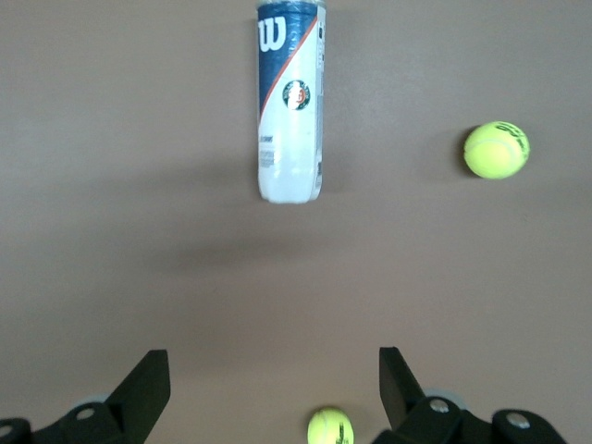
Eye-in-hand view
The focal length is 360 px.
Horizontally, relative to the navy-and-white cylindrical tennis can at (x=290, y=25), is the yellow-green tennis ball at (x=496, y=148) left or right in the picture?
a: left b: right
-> b: right
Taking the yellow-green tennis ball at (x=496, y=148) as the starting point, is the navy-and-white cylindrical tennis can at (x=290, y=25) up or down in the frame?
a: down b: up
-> b: up
